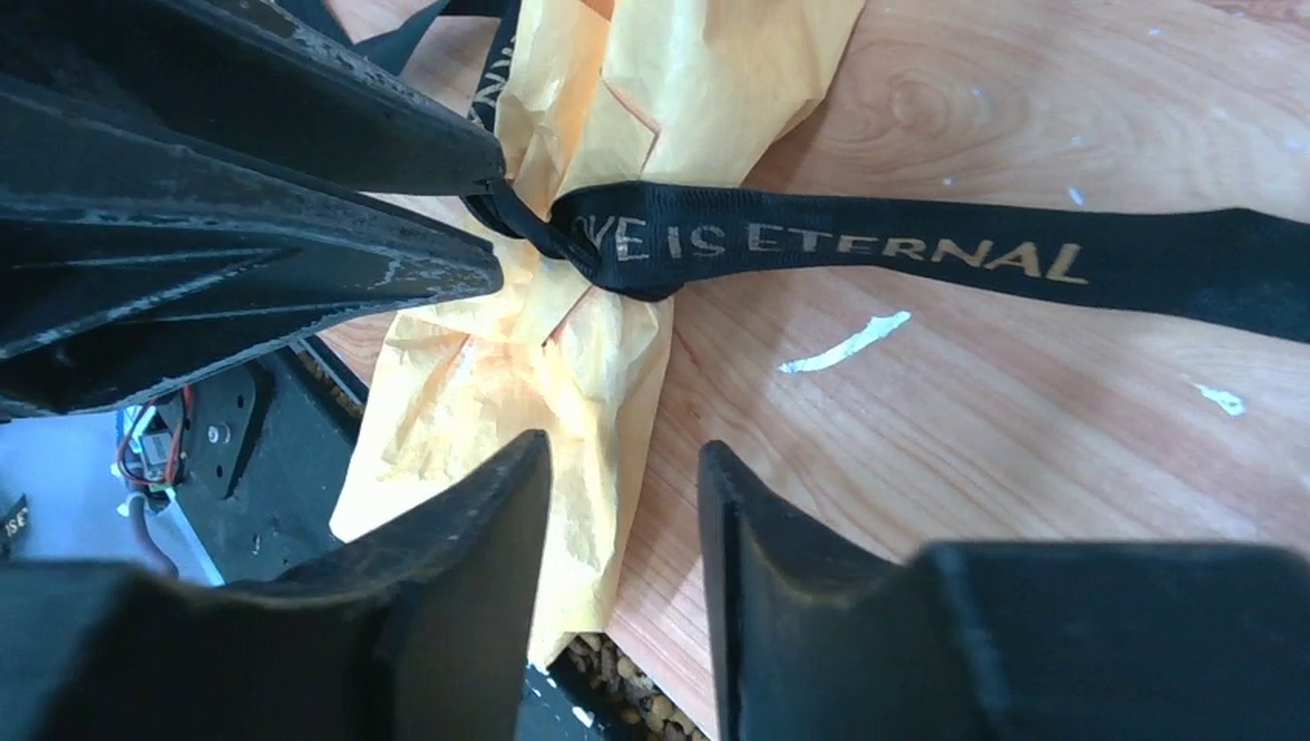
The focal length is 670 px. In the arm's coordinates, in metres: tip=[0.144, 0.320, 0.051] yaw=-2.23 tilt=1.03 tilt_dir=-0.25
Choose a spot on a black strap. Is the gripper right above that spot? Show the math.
Black strap: at (1211, 266)
Where the gripper would land: (703, 435)
Gap right in the image ≈ 0.106 m
Gap up in the image ≈ 0.034 m
Image right, in the arm's axes = (cos(yaw), sin(yaw)) = (cos(-2.23), sin(-2.23)) = (-0.612, -0.790)
Image up, in the arm's axes = (-sin(yaw), cos(yaw)) = (0.790, -0.612)
Move = gap right · image right + gap up · image up = 0.106 · (-0.612, -0.790) + 0.034 · (0.790, -0.612) = (-0.038, -0.105) m
New position = tip + move = (0.144, 0.320) + (-0.038, -0.105) = (0.106, 0.215) m
Length of the move = √((-0.038)² + (-0.105)²) = 0.112 m
Lined up (within 0.02 m)? 0.112 ≥ 0.02, so no
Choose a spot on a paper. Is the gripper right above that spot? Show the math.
Paper: at (657, 88)
Where the gripper would land: (703, 435)
Gap right in the image ≈ 0.024 m (measured in the arm's xy plane; from this camera angle, the point appears left of the landing spot)
Gap up in the image ≈ 0.068 m
Image right, in the arm's axes = (cos(yaw), sin(yaw)) = (cos(-2.23), sin(-2.23)) = (-0.612, -0.790)
Image up, in the arm's axes = (-sin(yaw), cos(yaw)) = (0.790, -0.612)
Move = gap right · image right + gap up · image up = 0.024 · (-0.612, -0.790) + 0.068 · (0.790, -0.612) = (0.039, -0.061) m
New position = tip + move = (0.144, 0.320) + (0.039, -0.061) = (0.183, 0.259) m
Length of the move = √(0.039² + (-0.061)²) = 0.072 m
Lined up (within 0.02 m)? 0.072 ≥ 0.02, so no
